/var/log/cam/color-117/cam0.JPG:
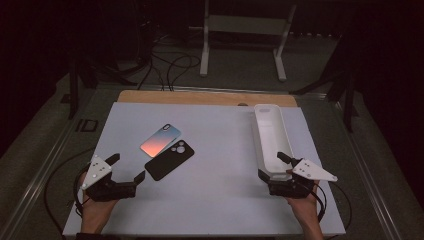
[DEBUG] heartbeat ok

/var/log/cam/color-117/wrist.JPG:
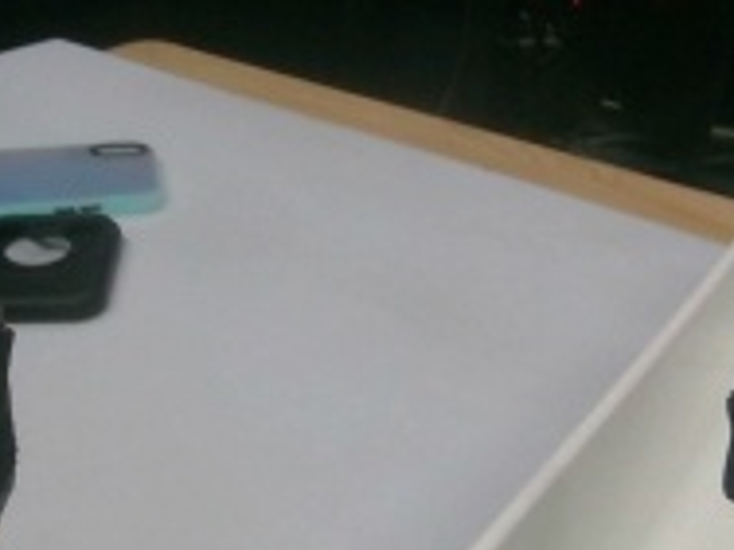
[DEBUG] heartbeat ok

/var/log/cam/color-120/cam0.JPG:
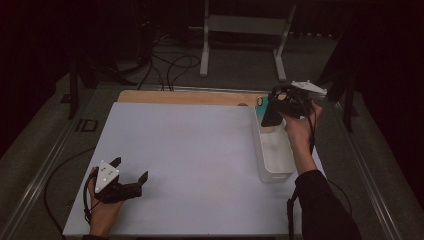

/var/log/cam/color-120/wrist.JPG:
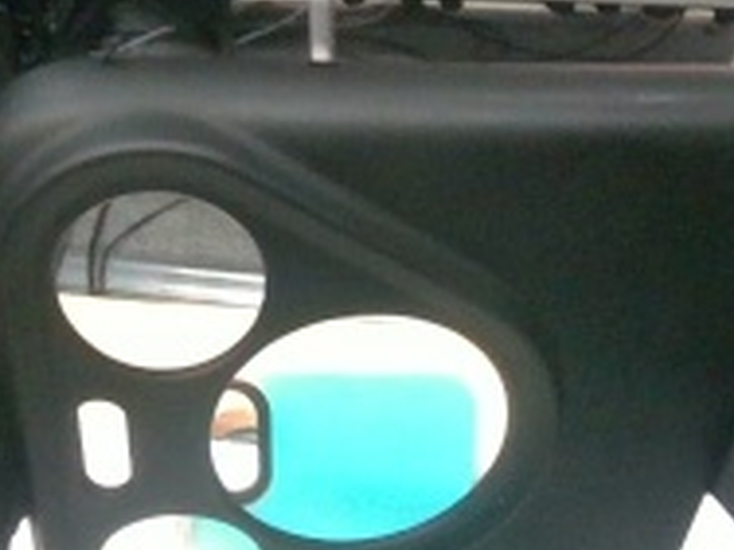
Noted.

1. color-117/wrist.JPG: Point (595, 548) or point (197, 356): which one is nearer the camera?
point (595, 548)
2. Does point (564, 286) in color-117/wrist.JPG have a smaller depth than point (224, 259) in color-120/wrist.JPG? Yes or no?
yes
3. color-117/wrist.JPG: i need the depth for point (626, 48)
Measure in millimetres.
approx. 2032 millimeters
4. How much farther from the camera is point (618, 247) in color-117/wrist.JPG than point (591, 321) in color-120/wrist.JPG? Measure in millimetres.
338 millimeters
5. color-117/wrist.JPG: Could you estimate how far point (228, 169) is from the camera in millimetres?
approx. 476 millimeters
